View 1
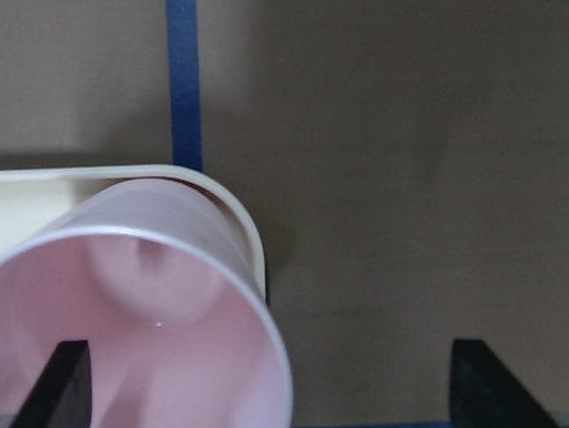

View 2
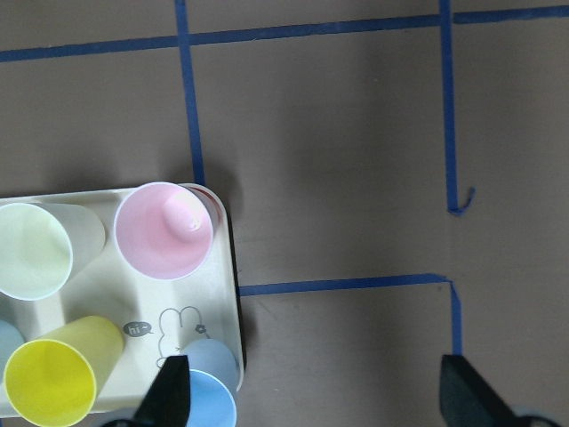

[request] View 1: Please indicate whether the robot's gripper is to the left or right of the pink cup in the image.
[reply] right
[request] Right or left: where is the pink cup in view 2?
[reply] left
